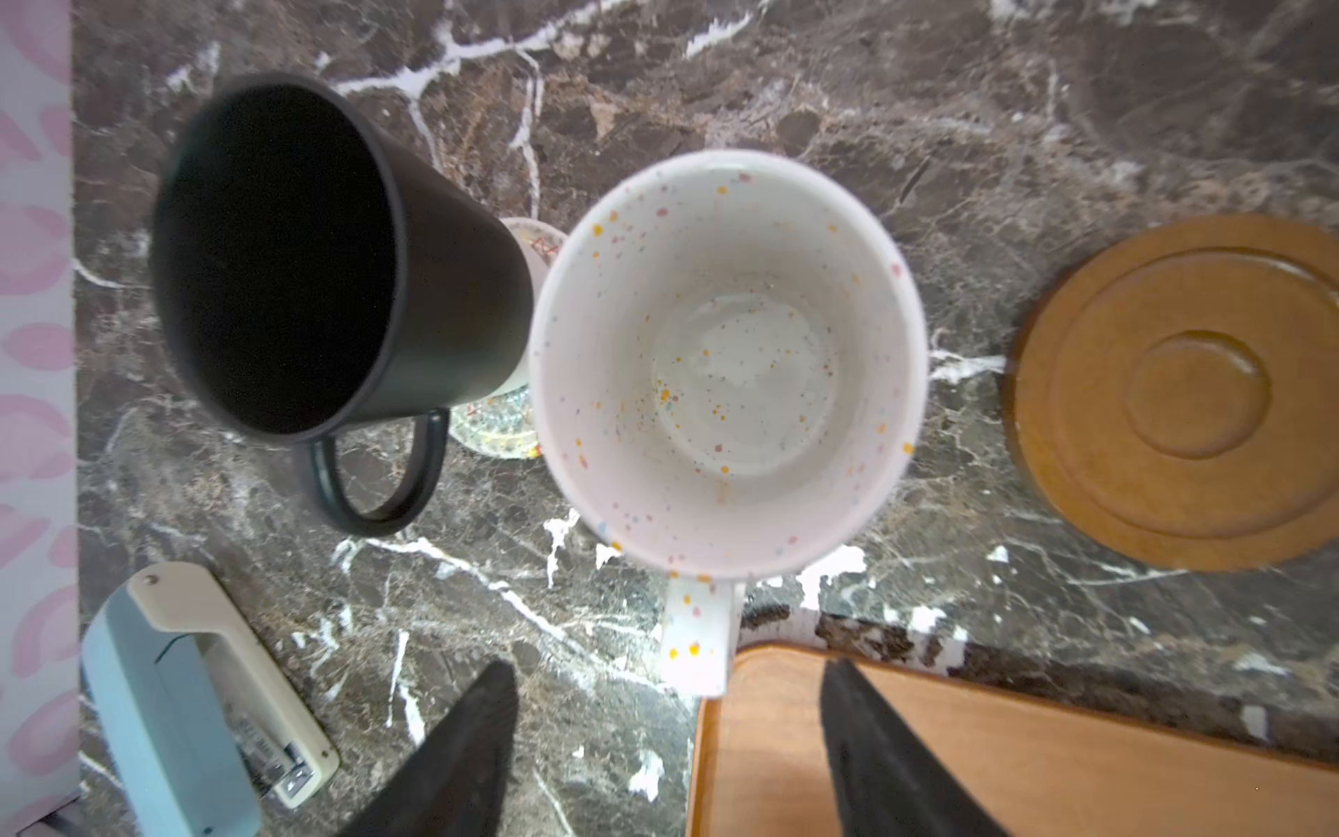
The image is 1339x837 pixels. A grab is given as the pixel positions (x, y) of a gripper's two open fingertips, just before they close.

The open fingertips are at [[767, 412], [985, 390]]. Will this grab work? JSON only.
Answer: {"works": true}

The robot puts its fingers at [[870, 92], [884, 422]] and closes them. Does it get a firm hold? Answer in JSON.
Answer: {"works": false, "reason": "finger_hits_object"}

